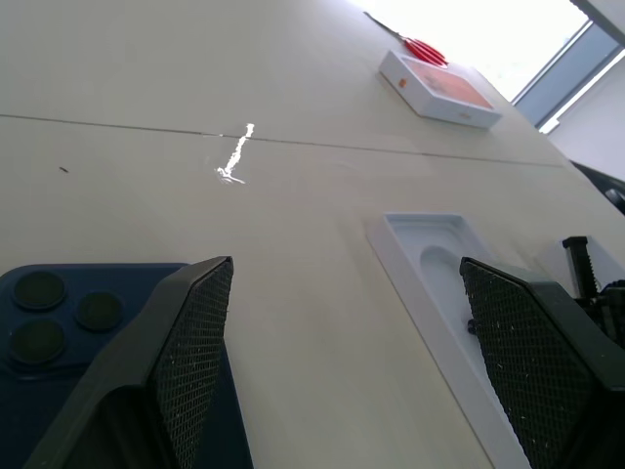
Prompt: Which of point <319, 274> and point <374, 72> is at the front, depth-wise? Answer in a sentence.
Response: Depth-wise, of point <319, 274> and point <374, 72>, the nearer is point <319, 274>.

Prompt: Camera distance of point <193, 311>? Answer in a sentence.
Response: As far as I can tell, point <193, 311> is 7.4 cm from the camera.

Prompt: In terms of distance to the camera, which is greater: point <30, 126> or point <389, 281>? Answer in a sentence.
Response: Looking at point <30, 126> and point <389, 281>, the one further back is point <389, 281>.

